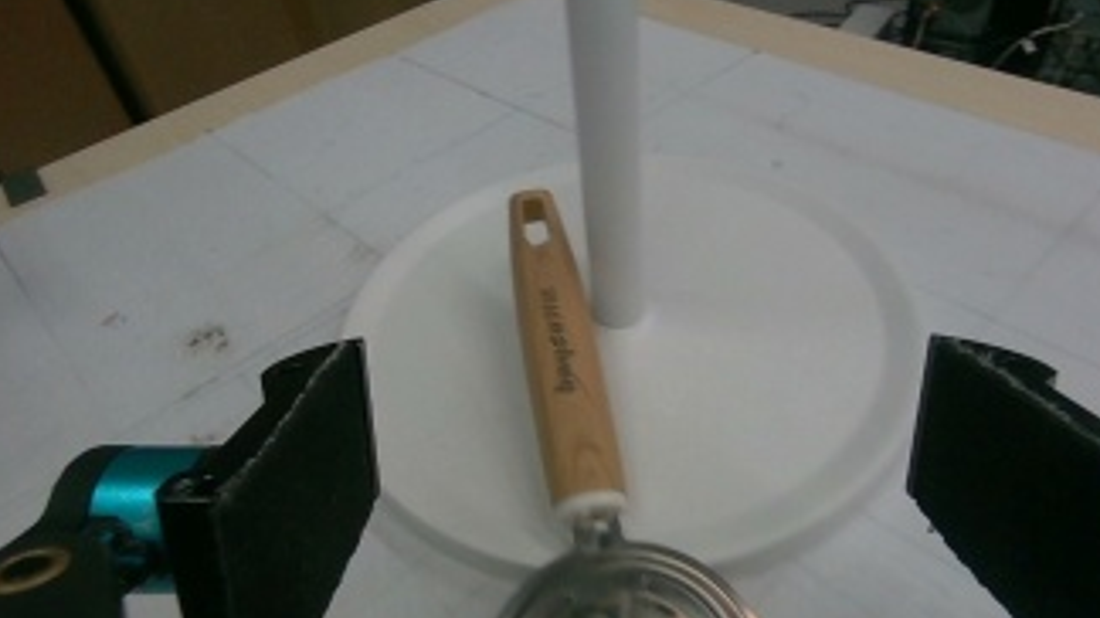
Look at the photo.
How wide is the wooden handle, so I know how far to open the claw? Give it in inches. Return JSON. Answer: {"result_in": 0.9}
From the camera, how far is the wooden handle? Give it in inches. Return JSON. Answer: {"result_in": 9.0}
